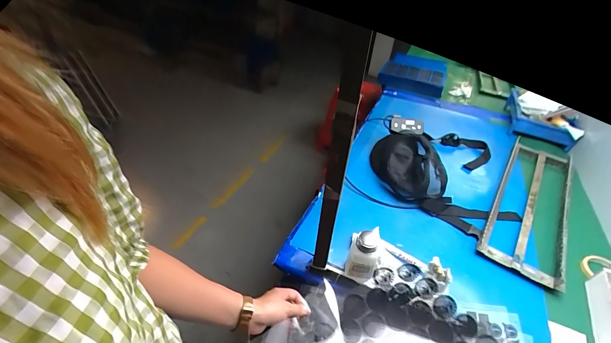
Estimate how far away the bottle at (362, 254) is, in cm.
59.3
